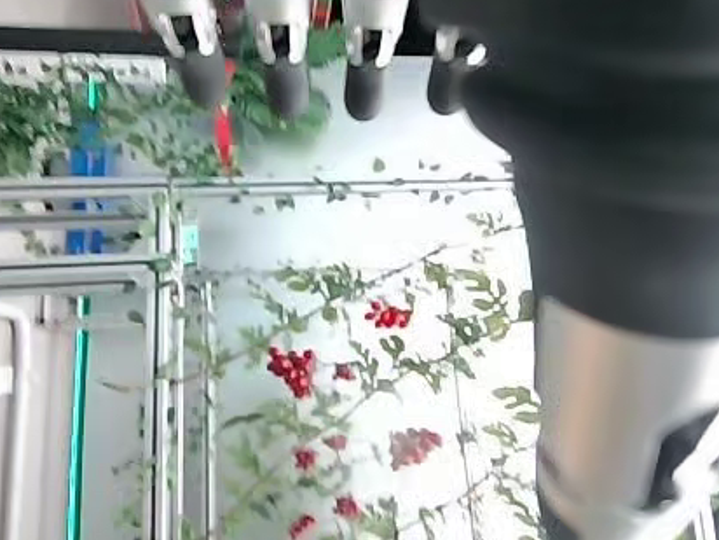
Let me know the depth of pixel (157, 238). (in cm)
roughly 107.6 centimeters
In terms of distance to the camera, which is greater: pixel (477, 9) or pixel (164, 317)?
pixel (164, 317)
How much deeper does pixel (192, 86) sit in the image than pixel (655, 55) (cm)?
roughly 10.8 centimeters
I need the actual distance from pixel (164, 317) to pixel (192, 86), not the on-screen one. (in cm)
roughly 95.8 centimeters
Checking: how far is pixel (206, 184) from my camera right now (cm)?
roughly 121.6 centimeters
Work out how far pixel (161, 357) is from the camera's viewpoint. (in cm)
roughly 103.2 centimeters
